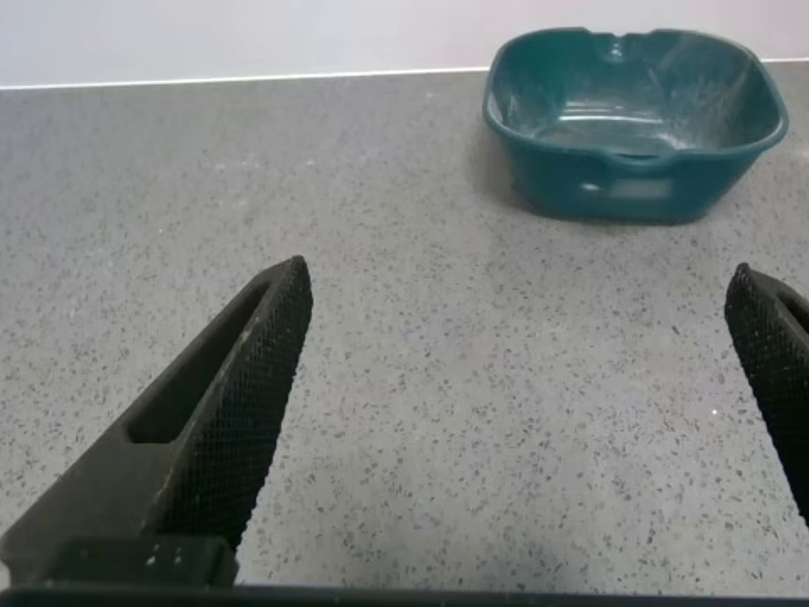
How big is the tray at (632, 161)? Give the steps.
Actual size ~ 19.8 cm
Edge pixels: (487, 126), (787, 126)
Apparent size = 787 - 487 = 300 px
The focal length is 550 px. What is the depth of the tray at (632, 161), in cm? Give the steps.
Depth = focal length * actual size / apparent size = 550 * 19.8 / 300 = 36.3 cm
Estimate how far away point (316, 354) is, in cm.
33.5
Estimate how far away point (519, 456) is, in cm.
28.5
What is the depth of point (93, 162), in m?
0.498
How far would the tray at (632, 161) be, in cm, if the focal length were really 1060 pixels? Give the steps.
Depth = focal length * actual size / apparent size = 1060 * 19.8 / 300 = 70.0 cm
